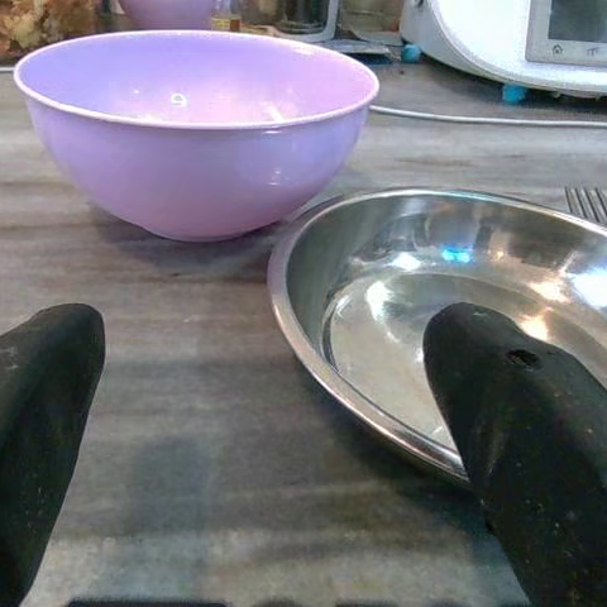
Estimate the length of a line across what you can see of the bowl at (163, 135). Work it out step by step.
Physical size ≈ 11.6 cm
Endpoints: (38, 135), (358, 135)
Size in pixels = 358 - 38 = 320 px
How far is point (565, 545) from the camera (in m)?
0.063
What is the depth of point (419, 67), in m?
0.473
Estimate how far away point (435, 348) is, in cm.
9.9
